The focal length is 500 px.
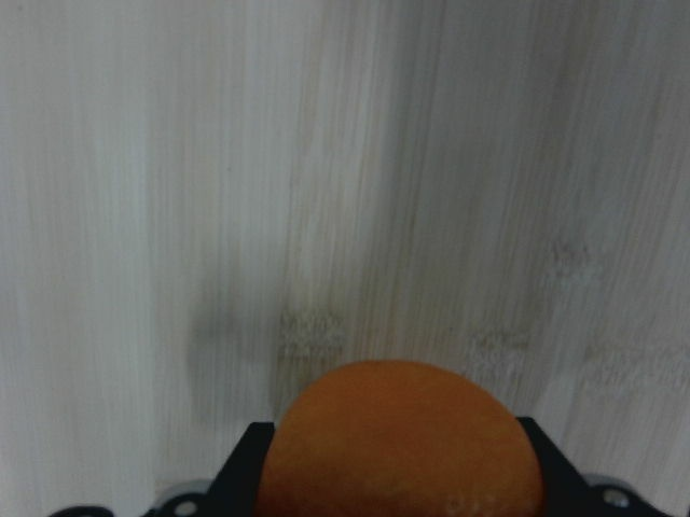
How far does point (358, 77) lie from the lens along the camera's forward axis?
0.418 ft

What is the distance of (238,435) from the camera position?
0.160 metres

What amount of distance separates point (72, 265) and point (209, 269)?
3.8 centimetres

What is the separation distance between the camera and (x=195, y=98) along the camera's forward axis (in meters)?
0.127

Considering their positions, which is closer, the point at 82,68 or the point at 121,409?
the point at 82,68

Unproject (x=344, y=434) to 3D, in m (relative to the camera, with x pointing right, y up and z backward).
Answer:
(-0.001, -0.039, -0.109)

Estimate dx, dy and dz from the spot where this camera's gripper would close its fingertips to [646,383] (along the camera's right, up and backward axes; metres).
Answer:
(0.085, 0.017, -0.001)

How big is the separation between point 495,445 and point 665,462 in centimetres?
10.3

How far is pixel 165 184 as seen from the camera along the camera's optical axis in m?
0.134

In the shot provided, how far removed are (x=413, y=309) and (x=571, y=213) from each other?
53 millimetres

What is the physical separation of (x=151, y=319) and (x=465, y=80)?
11.0 cm

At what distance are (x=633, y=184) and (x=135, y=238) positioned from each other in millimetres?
140

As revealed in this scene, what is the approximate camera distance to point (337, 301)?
0.481 ft

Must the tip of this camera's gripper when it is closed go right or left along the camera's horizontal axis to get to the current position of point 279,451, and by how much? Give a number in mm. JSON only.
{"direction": "left", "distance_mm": 27}

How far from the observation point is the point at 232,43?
0.405 ft

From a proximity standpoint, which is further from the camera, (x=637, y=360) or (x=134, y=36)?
(x=637, y=360)

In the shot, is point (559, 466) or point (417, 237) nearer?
point (559, 466)

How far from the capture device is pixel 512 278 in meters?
0.147

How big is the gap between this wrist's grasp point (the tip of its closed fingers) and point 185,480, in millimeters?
68

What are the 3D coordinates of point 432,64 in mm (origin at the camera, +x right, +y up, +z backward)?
(21, 49, -127)

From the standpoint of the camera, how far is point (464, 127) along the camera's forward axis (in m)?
0.133

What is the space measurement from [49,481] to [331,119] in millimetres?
149

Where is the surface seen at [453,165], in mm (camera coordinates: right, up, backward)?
(28, 25, -136)

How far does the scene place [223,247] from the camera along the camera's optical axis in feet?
0.459
